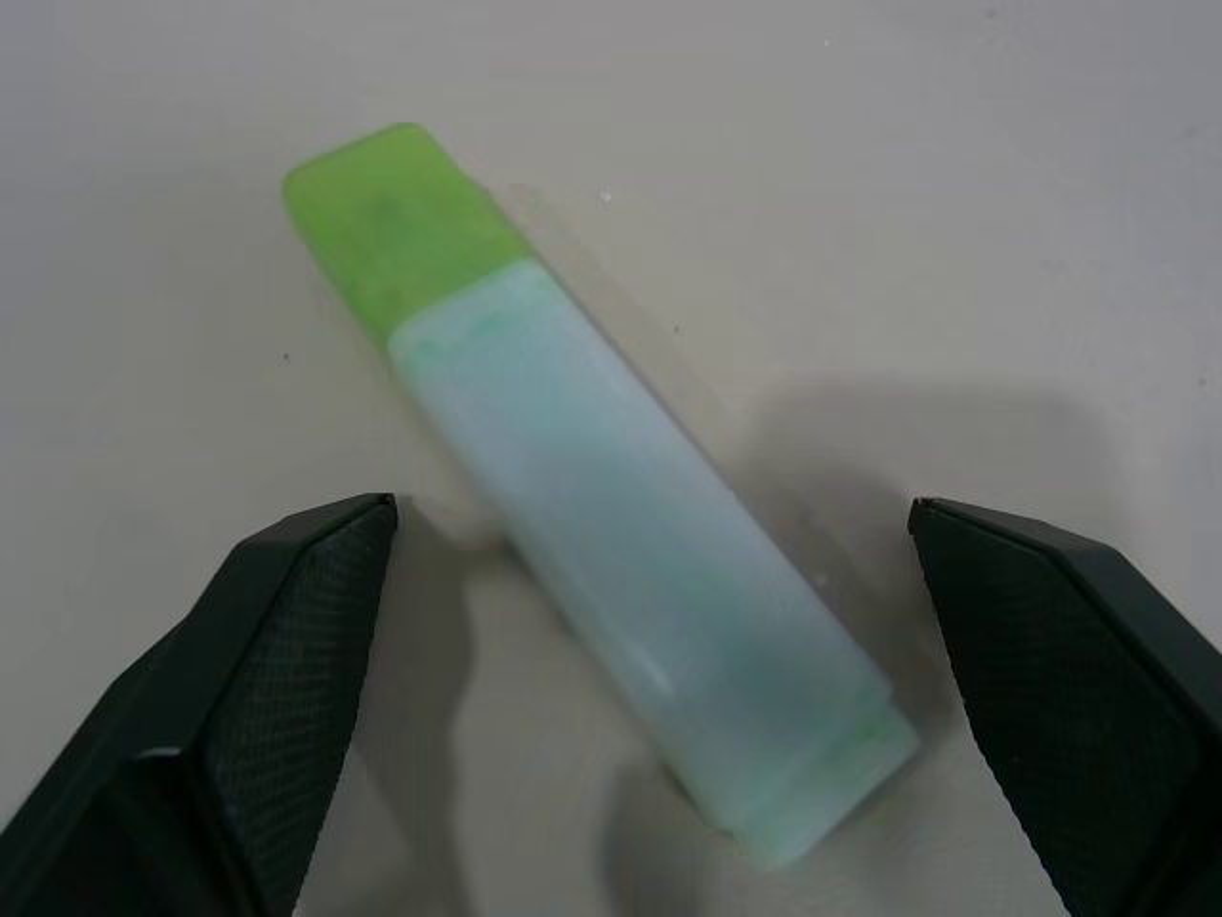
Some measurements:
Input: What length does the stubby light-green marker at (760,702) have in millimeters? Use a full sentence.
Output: The true length of the stubby light-green marker at (760,702), not its pixel size, is 105 millimeters.
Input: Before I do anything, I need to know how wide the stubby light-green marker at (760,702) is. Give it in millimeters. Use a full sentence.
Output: The stubby light-green marker at (760,702) has a width of 24 millimeters.
